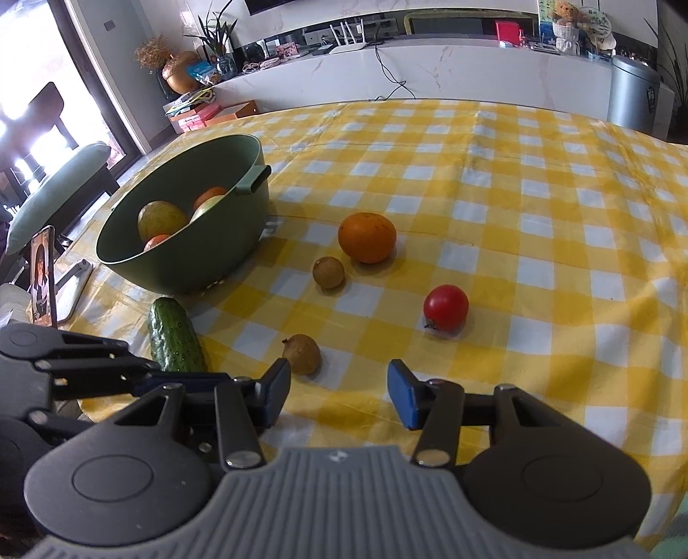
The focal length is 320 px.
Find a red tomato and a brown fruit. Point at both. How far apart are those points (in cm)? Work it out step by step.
Red tomato: at (445, 307), depth: about 19.0 cm
Brown fruit: at (302, 352), depth: about 19.5 cm
Gap across the image: about 9.2 cm
Depth gap = 19.5 - 19.0 = 0.5 cm
Straight-line distance = sqrt(gap across the image^2 + depth gap^2) = sqrt(9.2^2 + 0.5^2) = 9.2 cm
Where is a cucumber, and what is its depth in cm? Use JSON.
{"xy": [175, 348], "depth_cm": 20.7}
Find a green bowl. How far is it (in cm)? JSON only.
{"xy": [201, 253], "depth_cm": 23.5}
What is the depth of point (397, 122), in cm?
40.7
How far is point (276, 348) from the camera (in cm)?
22.7
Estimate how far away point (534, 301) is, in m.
0.20
